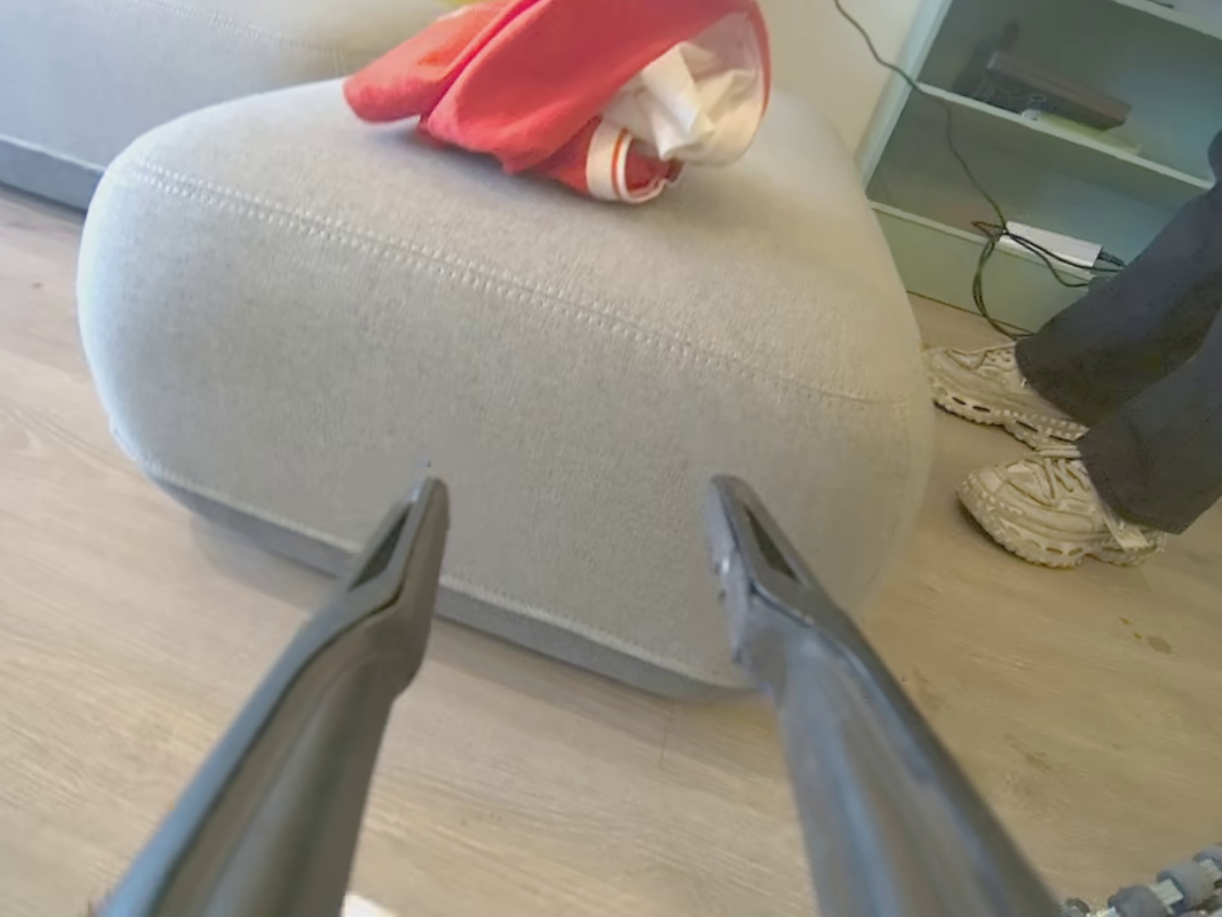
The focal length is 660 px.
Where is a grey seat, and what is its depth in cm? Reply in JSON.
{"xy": [497, 354], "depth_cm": 36.7}
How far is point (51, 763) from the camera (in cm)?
41.5
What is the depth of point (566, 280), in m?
0.36
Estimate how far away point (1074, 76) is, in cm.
127.0
